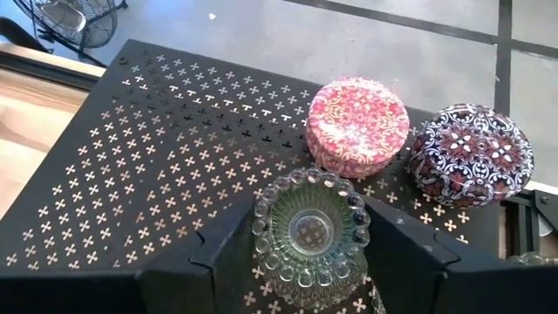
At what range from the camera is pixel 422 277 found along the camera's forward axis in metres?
0.07

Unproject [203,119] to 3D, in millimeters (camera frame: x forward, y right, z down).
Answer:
(222, -63, -31)

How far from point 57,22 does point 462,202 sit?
1765 millimetres

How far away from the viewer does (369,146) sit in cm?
16.7

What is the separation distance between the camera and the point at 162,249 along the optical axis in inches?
7.20

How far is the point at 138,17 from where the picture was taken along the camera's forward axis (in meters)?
1.62

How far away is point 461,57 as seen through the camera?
1417 millimetres

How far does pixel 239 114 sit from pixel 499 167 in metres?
0.17

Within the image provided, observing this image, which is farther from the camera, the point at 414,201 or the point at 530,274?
the point at 414,201

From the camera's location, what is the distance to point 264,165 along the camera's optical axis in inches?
8.06

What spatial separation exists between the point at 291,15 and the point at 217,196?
1.61 m

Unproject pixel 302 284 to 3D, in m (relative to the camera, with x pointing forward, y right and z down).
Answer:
(0.091, 0.006, 0.041)

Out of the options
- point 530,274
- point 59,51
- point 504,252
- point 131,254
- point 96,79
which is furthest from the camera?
point 59,51

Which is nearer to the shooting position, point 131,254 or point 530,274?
point 530,274

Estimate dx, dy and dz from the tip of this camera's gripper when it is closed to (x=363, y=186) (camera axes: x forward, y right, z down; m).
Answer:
(0.088, 0.045, 0.001)

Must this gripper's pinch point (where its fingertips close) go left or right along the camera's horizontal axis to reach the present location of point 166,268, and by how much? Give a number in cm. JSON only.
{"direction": "left", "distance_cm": 3.4}

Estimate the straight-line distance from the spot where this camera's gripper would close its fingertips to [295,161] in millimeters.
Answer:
97

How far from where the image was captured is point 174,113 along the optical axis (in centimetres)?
22.5

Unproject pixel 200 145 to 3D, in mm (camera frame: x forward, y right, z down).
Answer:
(213, -63, -10)

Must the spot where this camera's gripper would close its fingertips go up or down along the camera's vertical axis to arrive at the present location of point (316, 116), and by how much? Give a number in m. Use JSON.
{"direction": "up", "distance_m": 0.044}

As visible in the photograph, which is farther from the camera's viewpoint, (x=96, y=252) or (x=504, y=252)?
(x=504, y=252)

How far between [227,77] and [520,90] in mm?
1622

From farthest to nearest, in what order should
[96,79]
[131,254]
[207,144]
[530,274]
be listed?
1. [96,79]
2. [207,144]
3. [131,254]
4. [530,274]

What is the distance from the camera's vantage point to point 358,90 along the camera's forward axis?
18.0 cm

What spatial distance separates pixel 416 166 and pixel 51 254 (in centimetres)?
24.4

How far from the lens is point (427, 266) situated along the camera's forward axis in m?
0.06

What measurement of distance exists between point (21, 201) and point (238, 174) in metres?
0.15
